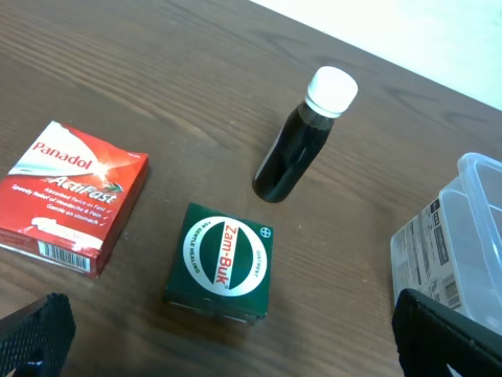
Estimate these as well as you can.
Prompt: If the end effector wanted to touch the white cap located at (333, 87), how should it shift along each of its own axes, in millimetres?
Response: It's 70 mm right, 35 mm up and 154 mm forward in the gripper's frame.

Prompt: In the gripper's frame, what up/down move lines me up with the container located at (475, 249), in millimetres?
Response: For the arm to point straight at the container located at (475, 249), its up/down shift in the gripper frame is 55 mm down.

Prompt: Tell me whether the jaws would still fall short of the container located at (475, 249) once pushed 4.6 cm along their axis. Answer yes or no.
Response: Yes

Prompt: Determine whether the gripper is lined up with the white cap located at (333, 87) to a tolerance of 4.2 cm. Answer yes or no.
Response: No

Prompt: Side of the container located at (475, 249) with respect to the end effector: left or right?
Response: Right!

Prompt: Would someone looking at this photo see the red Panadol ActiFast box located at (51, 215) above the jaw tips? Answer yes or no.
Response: Yes.

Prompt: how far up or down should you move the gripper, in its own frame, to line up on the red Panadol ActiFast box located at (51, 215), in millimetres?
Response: The gripper should go 27 mm down.

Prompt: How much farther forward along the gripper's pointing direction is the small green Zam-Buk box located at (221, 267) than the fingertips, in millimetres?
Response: Estimated 97 mm.

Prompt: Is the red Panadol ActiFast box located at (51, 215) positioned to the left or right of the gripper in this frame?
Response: Left, that's it.

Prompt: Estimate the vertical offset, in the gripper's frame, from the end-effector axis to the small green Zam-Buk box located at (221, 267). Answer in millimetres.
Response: Move the gripper 64 mm down.

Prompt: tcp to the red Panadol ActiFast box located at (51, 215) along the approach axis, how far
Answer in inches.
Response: About 3.8 in.

